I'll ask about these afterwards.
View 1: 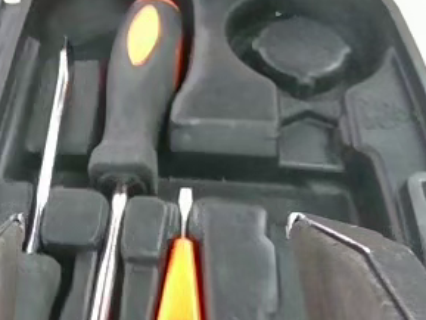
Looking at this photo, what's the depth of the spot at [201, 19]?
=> 21.8 cm
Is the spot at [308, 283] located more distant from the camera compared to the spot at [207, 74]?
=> no
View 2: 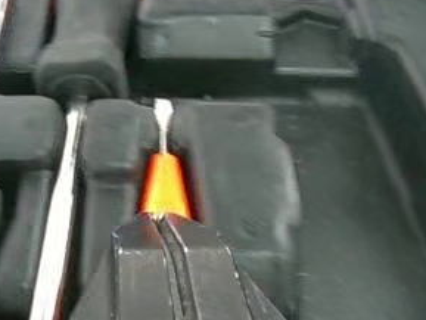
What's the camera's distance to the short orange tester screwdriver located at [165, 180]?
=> 11.5 cm
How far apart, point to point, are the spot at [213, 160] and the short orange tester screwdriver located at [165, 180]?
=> 1.0 cm
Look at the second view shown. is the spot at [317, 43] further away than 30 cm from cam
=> no
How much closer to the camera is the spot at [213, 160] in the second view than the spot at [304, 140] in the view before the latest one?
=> 8.1 cm
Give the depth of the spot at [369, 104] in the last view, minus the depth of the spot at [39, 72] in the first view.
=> -4.5 cm
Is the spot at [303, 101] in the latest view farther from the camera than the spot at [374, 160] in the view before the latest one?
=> no
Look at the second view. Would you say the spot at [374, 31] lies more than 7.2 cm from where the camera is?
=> yes
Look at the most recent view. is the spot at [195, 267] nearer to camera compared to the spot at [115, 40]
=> yes
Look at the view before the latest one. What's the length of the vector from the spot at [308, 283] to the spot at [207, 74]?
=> 8.3 cm
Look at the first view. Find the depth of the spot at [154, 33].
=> 20.8 cm
